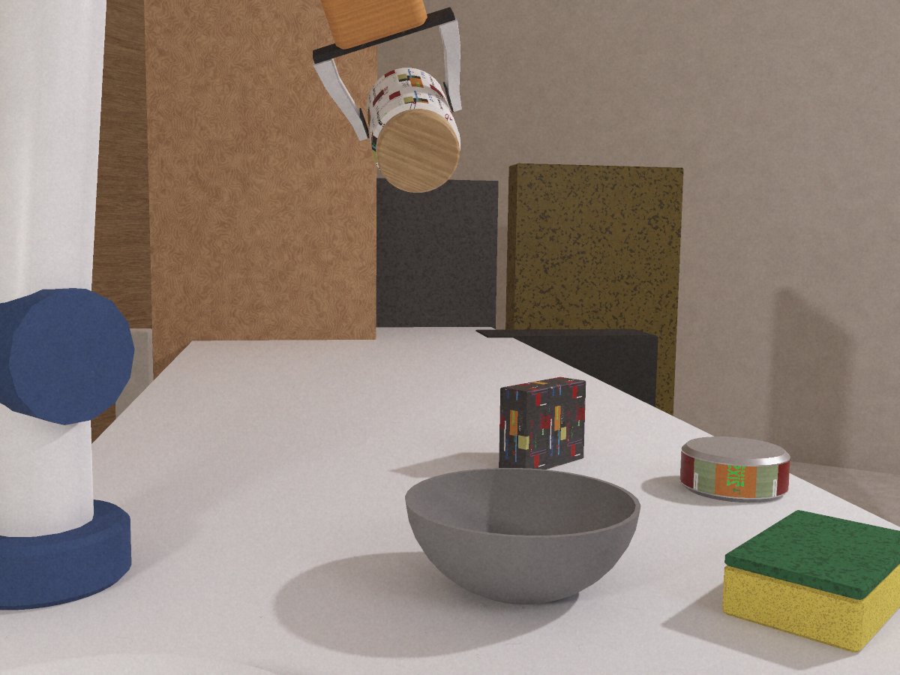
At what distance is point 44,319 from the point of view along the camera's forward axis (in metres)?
0.47

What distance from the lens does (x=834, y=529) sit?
0.53 metres

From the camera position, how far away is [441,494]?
1.853ft

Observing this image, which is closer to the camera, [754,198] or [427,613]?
[427,613]

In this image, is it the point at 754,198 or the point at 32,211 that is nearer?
the point at 32,211

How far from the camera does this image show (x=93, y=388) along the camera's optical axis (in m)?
0.50

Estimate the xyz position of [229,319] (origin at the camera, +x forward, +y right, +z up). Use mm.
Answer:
(1684, -416, 35)

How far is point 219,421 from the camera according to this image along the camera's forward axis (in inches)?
38.04

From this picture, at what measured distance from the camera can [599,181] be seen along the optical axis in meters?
3.01

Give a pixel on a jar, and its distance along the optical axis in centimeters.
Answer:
(412, 130), 72.0 centimeters

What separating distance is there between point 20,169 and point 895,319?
3.65 meters

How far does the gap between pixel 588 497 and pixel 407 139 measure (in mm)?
329

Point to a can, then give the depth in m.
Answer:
[735, 469], 0.691 m

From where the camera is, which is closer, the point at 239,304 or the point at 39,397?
the point at 39,397

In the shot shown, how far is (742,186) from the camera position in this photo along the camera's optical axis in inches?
148.07

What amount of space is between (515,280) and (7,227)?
256.9 centimetres

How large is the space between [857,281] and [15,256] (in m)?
3.63

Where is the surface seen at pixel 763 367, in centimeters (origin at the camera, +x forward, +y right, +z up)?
(379.1, 133.0, -12.9)

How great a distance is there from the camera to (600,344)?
1.83 m
